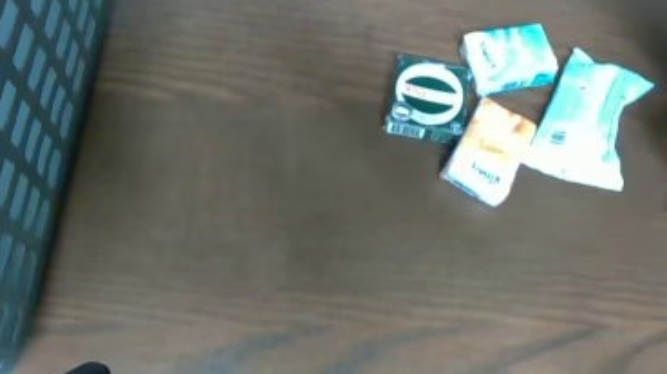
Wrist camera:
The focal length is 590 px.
The distance from the camera to point 71,194 is 46.1 cm.
In camera coordinates, point 302,185 has a depth of 46.9 cm.
The scene depth at point 407,279 is 44.5 cm.
Seen from the camera, point 123,163 lies at a depth of 47.1 cm.
The depth of point 586,118 is 45.9 cm.
